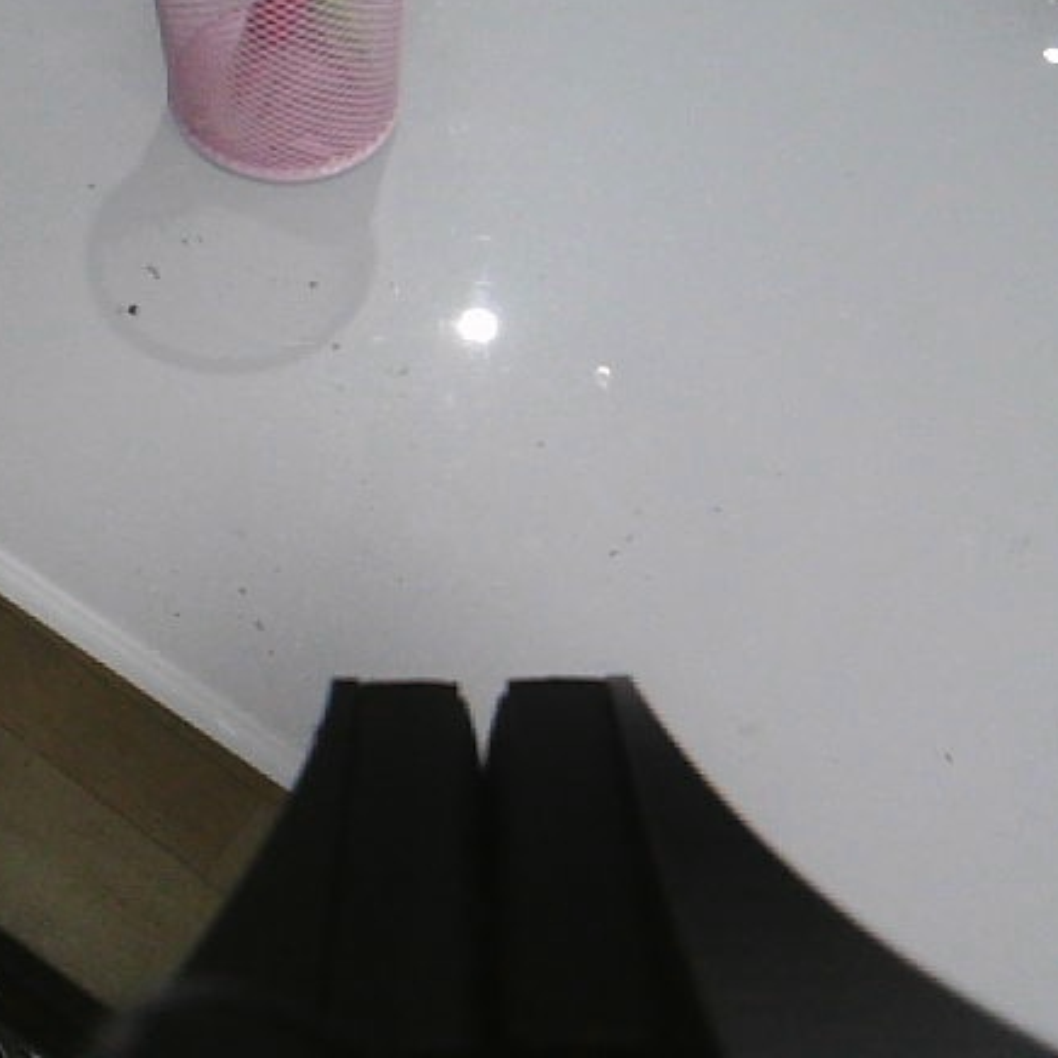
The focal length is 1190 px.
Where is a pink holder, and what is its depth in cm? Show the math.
Pixel: (280, 27)
Endpoints: (161, 37), (399, 37)
Apparent span = 399 − 161 = 238 px
True span ≈ 7.4 cm
Distance = focal length × true span ÷ apparent span = 1190 × 7.4 ÷ 238 = 37.0 cm
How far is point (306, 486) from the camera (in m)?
0.36
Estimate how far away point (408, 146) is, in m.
0.42
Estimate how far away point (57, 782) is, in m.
0.97
